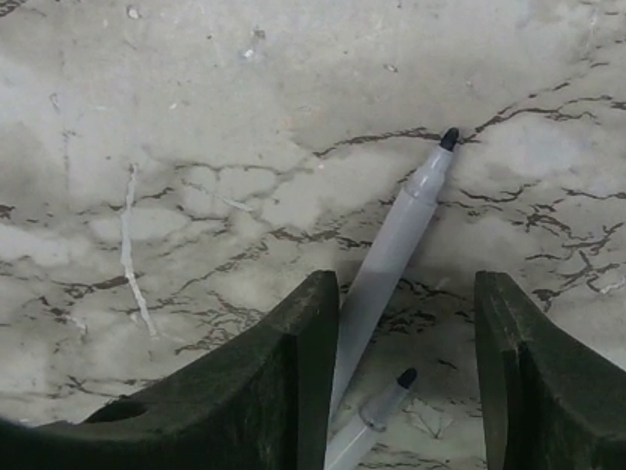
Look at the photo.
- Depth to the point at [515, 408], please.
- Roughly 3 inches.
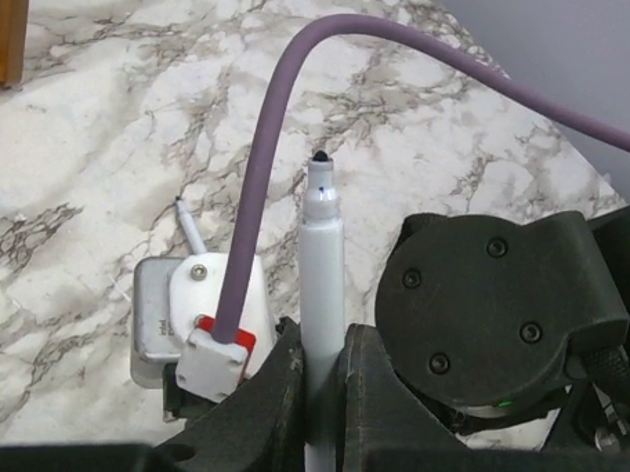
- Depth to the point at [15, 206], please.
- Roughly 16 inches.
